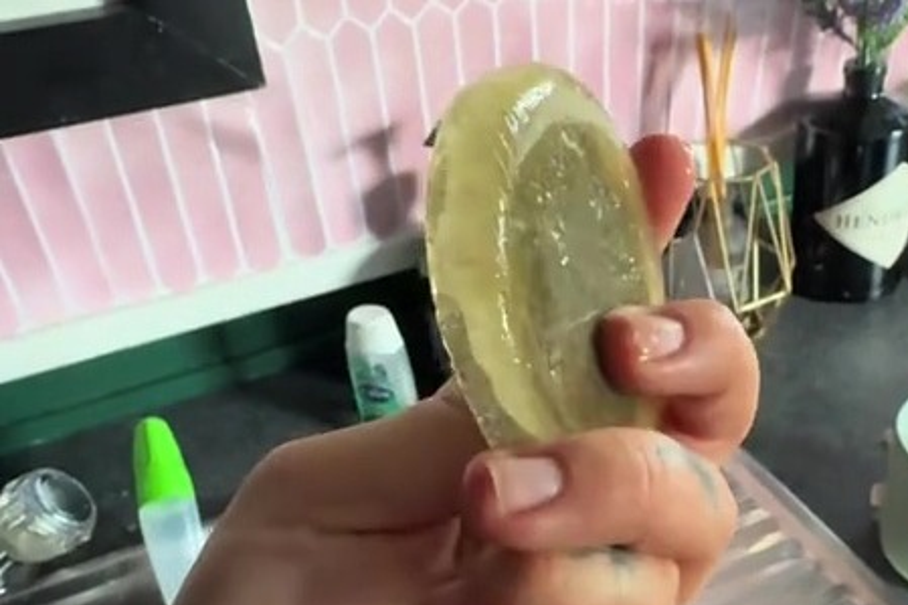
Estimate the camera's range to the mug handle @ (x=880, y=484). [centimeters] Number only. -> 103.6
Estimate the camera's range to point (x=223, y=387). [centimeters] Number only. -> 110.3
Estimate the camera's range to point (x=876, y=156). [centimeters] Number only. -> 110.7
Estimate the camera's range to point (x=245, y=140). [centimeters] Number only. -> 101.3
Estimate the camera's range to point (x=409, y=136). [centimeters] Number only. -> 105.5
